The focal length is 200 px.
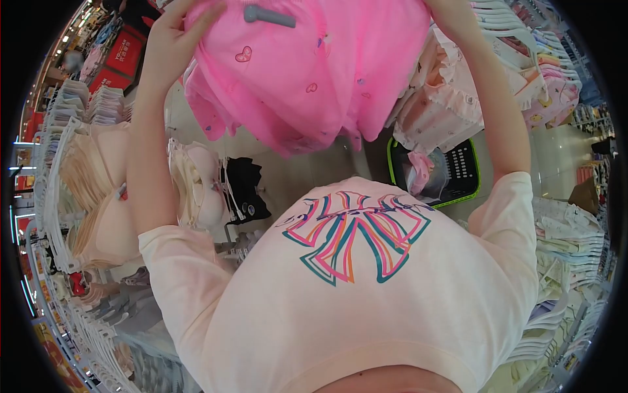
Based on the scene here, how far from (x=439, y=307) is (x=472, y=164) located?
1054mm

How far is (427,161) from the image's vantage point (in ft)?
2.724

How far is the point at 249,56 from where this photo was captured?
0.183 metres

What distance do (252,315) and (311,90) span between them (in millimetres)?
337

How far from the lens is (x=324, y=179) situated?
1.316 metres

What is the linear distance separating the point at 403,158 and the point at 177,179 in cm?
90.9

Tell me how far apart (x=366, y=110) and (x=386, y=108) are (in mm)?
55

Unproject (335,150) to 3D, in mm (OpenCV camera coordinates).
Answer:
(129, -362, 1323)

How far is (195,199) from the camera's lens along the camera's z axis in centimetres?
52.3

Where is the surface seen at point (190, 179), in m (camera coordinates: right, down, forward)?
(-0.387, -0.074, 0.527)

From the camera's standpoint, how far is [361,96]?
379 mm

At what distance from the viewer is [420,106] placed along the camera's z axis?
1.927 feet

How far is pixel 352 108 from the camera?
0.439 m

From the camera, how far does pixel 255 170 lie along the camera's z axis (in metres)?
1.010

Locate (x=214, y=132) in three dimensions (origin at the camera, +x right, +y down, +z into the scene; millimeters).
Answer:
(-271, -190, 459)

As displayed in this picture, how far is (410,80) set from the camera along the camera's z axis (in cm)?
43.2
